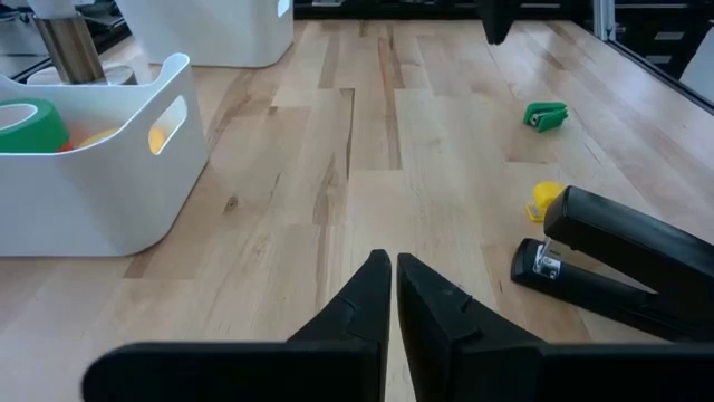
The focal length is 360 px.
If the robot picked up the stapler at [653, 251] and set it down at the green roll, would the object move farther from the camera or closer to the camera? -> Farther
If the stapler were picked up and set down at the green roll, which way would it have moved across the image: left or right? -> Left
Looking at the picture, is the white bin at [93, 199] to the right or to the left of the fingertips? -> Left
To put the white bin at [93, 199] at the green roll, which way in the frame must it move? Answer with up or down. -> Up
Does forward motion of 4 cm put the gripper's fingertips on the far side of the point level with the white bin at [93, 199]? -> No
